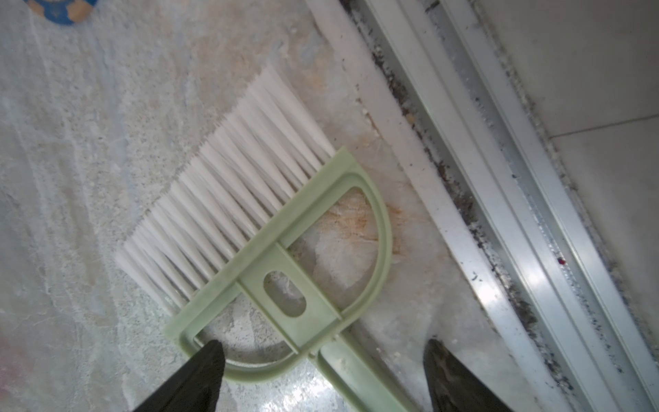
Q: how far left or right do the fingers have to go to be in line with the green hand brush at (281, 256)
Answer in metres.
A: 0.014 m to the left or so.
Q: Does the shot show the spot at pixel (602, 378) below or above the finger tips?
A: In the shot, the spot at pixel (602, 378) is below the finger tips.
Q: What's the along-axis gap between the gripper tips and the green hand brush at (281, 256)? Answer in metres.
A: 0.021 m in the pointing direction.
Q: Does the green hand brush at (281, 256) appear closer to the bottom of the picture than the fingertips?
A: No.
